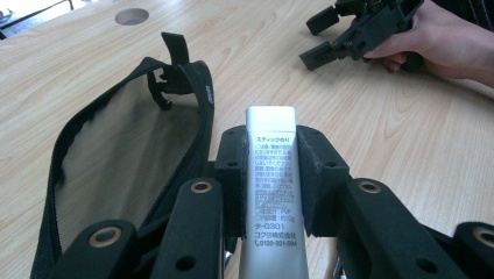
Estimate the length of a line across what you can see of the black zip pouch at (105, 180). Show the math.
Actual span ≈ 15.1 cm
Edge pixels: (38, 243), (211, 82)
Span in pixels = sqrt((211 - 38)^2 + (243 - 82)^2) = 236 px
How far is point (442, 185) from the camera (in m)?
0.23
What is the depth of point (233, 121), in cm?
26.8
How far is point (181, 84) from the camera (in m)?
0.25
